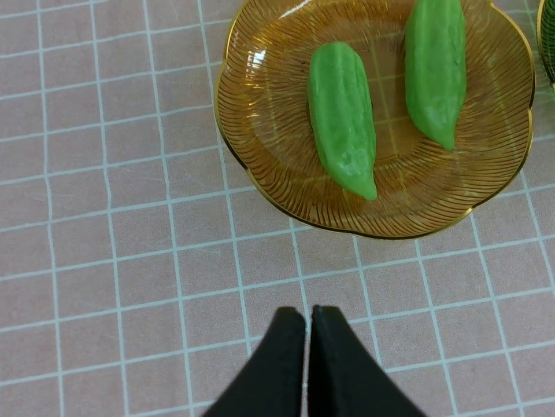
Q: Give a pixel on the amber plate, and its distance along the optical axis in cm.
A: (269,156), 42.7 centimeters
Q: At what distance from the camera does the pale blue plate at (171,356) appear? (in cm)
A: pale blue plate not visible
